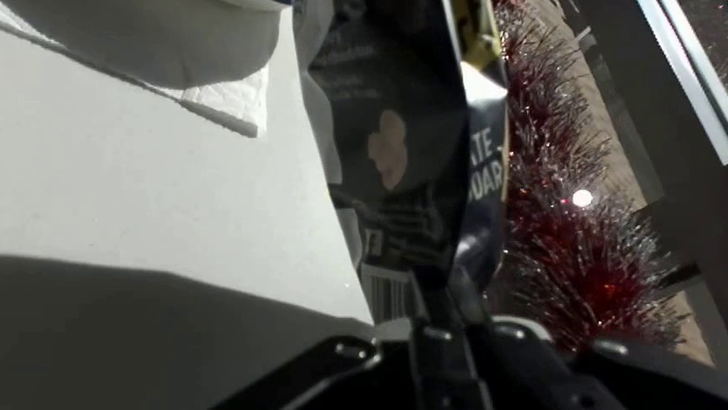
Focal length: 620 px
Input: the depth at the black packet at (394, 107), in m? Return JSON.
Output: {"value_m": 0.145}
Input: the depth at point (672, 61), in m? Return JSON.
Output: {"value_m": 0.562}
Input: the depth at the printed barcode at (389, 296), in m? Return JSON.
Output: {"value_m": 0.163}
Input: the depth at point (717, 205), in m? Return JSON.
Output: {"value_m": 0.495}
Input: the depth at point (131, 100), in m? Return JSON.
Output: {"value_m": 0.235}
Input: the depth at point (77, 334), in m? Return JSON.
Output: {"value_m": 0.180}
